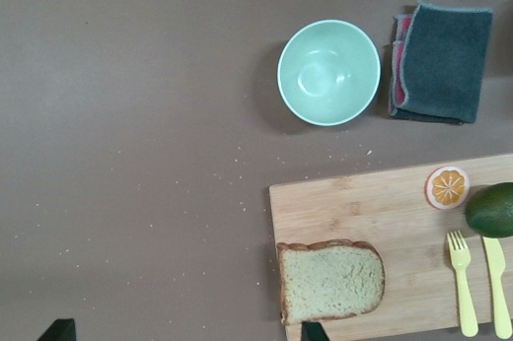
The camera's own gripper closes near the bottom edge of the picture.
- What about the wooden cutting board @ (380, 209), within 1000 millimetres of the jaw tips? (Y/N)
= Y.
